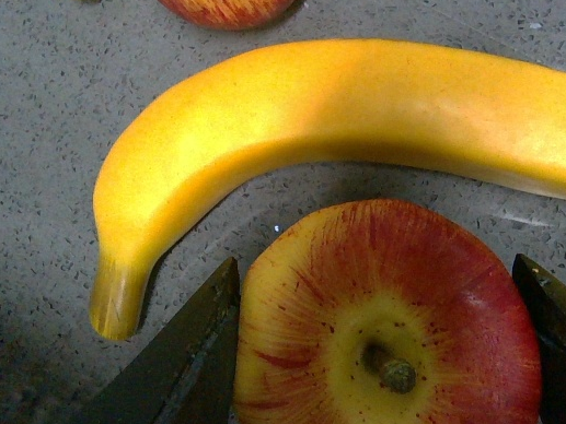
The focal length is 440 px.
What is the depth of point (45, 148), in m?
0.183
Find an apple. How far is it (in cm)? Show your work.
Location: (383, 318)
Opposite edges: (241, 313), (527, 313)
Span in the image = 527 - 241 = 286 px
Real span ≈ 5.4 cm
Depth = focal length · real span / span in the image = 440 · 5.4 / 286 = 8.3 cm
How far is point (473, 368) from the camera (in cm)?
7.5
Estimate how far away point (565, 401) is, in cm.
7.5
